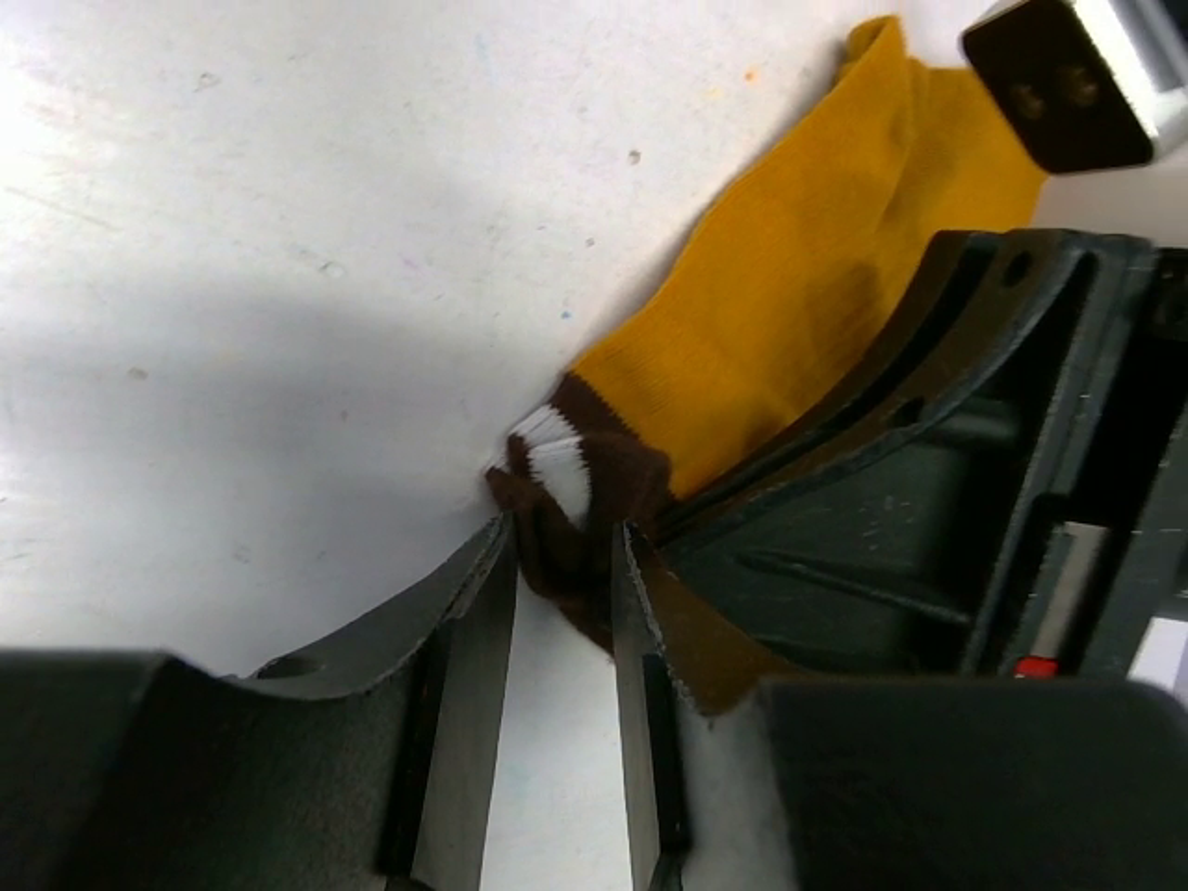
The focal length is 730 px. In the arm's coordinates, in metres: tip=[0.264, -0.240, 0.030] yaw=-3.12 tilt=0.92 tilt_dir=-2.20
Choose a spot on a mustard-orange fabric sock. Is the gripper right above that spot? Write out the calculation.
Mustard-orange fabric sock: pixel (793, 270)
Where the gripper would land: (542, 527)
Offset right in the picture ≈ 0.079 m
Offset up in the picture ≈ 0.057 m
Picture right, in the arm's axes = (cos(yaw), sin(yaw)) = (cos(-3.12), sin(-3.12)) = (-1.000, -0.022)
Picture up, in the arm's axes = (-sin(yaw), cos(yaw)) = (0.022, -1.000)
Move = offset right * picture right + offset up * picture up = 0.079 * (-1.000, -0.022) + 0.057 * (0.022, -1.000) = (-0.078, -0.059) m
New position = tip + move = (0.264, -0.240) + (-0.078, -0.059) = (0.186, -0.299) m
Length of the move = sqrt((-0.078)^2 + (-0.059)^2) = 0.098 m
Lined up (within 0.02 m)? 0.098 >= 0.02, so no
